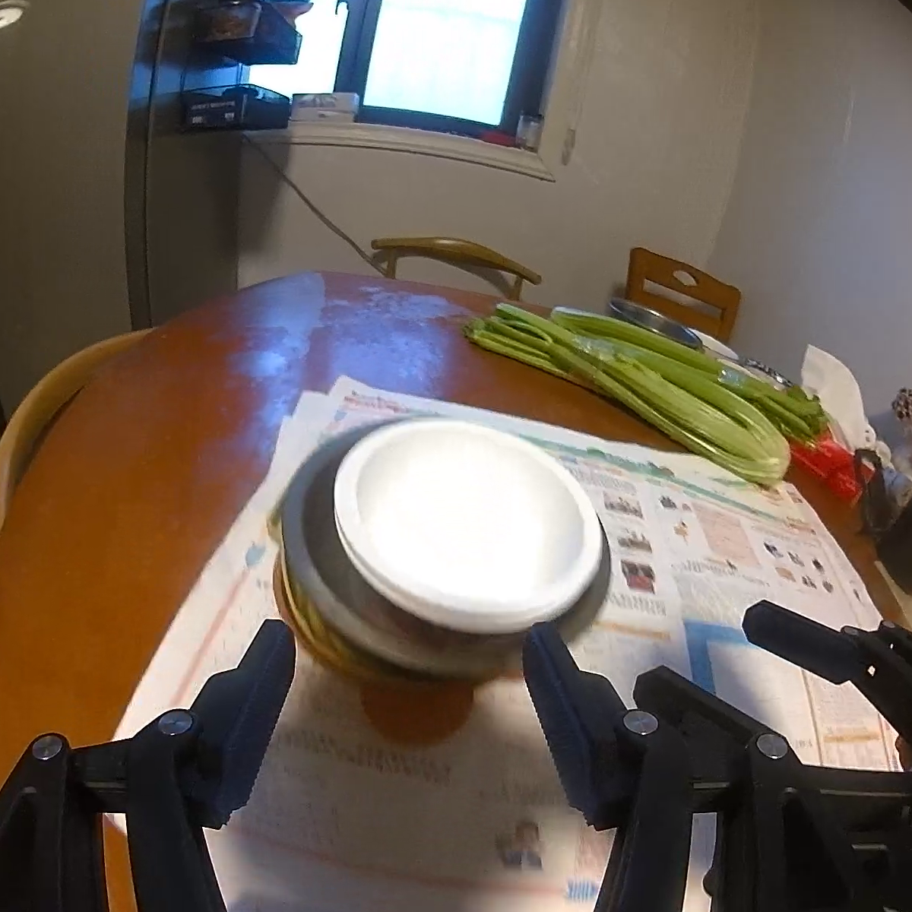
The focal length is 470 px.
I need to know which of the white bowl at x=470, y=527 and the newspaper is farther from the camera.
the white bowl
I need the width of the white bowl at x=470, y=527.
~10.6 centimetres
